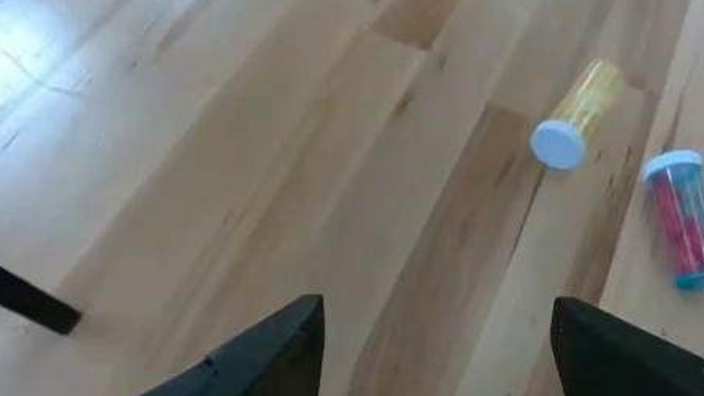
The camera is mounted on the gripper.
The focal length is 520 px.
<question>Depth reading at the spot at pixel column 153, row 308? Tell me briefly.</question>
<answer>Depth: 22.9 cm.</answer>
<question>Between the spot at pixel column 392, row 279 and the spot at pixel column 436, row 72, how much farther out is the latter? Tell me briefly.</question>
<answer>I'd say 6.1 cm.</answer>
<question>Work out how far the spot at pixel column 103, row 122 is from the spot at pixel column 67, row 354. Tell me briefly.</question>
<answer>About 12.0 cm.</answer>
